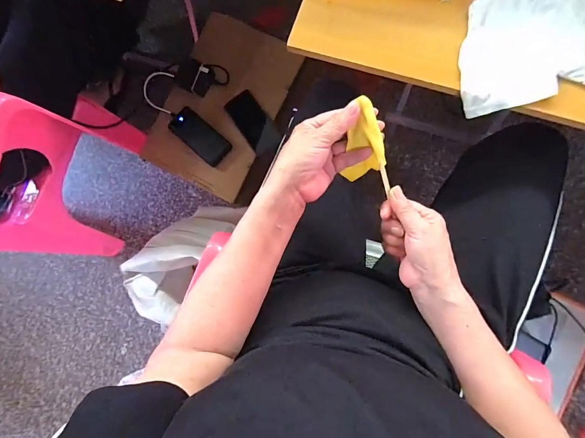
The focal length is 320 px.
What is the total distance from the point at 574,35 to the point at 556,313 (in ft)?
1.591

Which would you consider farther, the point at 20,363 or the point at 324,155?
the point at 20,363

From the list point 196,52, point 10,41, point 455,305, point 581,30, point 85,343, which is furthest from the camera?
point 85,343

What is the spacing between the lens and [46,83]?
2.205ft

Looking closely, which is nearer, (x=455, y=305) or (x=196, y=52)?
(x=455, y=305)

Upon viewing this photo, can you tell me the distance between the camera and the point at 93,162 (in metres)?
1.031

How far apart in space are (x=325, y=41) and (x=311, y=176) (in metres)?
0.217

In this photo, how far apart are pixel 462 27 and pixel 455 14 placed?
2.1 cm

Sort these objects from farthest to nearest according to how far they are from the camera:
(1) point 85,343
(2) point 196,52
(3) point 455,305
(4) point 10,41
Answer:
(1) point 85,343 > (2) point 196,52 > (4) point 10,41 > (3) point 455,305

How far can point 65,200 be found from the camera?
103.2 centimetres

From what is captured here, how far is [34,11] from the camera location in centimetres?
62.5

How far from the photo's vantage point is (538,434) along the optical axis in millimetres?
301

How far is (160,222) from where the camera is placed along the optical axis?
98.9cm

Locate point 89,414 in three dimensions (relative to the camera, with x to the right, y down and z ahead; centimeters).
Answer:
(-14.7, 14.2, 23.2)

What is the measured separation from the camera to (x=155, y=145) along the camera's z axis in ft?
2.664

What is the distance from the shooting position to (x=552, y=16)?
39.6 cm

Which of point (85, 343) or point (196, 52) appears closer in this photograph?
point (196, 52)

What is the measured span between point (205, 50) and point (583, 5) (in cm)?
70.2

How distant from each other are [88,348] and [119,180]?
522mm

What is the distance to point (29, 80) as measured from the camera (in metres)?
0.641

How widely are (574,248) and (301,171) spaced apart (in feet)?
2.805

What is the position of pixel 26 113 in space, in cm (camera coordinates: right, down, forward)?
(-44.6, -17.7, 53.6)

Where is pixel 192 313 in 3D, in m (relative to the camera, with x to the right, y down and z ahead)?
(-0.109, 0.102, 0.347)
